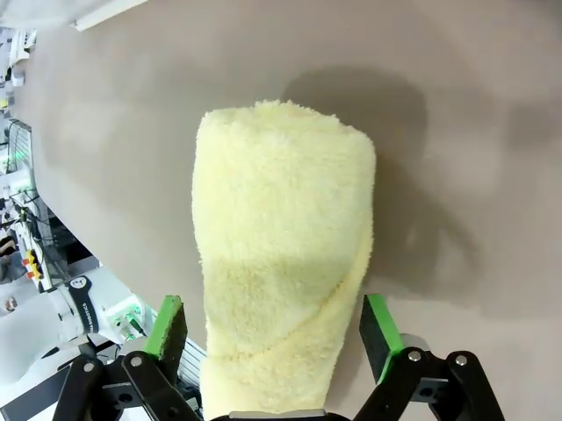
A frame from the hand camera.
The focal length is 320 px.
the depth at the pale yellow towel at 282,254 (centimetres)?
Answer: 11.2
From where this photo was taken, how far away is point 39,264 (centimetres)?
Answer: 130.6
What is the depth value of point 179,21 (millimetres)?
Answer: 198
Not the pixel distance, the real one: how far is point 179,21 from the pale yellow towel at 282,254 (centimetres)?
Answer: 19.6
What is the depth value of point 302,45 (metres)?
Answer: 0.152
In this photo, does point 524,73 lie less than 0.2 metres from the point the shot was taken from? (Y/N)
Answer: Y
